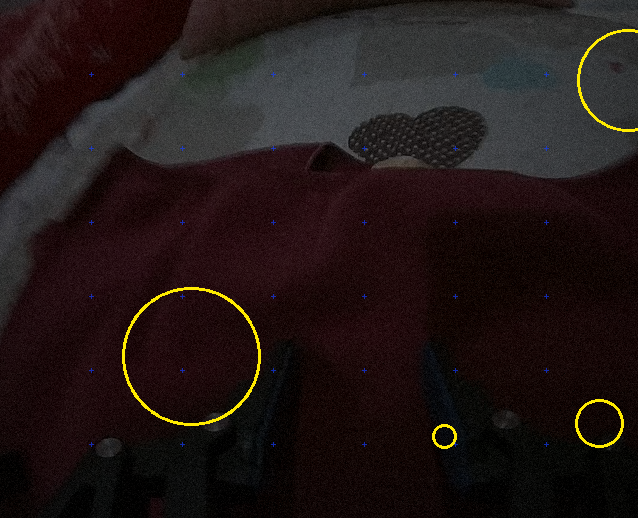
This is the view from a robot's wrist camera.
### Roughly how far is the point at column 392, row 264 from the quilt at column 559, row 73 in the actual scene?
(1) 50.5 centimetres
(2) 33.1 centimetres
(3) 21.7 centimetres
3

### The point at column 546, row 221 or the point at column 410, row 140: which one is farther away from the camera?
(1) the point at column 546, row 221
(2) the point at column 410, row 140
2

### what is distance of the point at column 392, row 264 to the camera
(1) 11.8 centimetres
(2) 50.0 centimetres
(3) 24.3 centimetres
1

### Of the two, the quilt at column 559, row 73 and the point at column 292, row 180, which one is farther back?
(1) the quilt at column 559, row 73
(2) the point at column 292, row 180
1

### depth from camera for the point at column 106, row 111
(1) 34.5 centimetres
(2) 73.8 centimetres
1

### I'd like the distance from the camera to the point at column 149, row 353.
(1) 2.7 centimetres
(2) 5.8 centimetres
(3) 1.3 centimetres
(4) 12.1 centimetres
4

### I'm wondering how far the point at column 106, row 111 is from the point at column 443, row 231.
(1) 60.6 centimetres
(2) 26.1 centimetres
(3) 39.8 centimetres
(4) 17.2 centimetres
3

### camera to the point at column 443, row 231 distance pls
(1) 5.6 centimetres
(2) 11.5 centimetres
2

